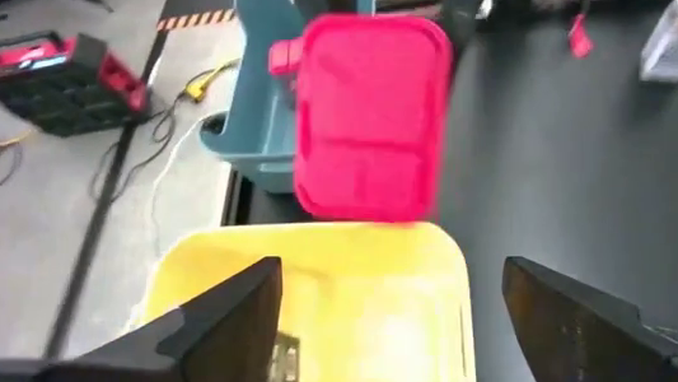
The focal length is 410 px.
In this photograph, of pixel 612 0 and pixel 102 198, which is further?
pixel 102 198

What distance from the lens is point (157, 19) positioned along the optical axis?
2199 mm

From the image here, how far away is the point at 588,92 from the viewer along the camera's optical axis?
48.2cm

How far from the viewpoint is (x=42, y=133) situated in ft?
6.601

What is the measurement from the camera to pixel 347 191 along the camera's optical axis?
0.135 metres

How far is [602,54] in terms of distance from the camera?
0.500 m

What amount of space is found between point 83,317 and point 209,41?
1317 mm

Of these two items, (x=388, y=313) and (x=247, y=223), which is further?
(x=247, y=223)

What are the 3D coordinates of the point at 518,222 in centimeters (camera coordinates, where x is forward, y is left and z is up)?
(43.3, -19.3, -3.4)

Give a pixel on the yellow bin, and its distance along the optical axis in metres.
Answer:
[327, 312], 0.437 metres

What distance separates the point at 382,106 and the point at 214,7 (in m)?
2.293

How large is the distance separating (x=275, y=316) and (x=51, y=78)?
1.924m

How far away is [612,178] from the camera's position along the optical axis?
0.429 m

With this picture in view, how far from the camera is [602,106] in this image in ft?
1.538

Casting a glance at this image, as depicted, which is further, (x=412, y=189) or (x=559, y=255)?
(x=559, y=255)

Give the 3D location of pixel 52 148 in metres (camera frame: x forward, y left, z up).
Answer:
(1.947, 1.316, 0.195)

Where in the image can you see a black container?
[280,363]

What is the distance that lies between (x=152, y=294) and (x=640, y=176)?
0.503 metres

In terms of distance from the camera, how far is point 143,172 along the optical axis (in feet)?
5.709
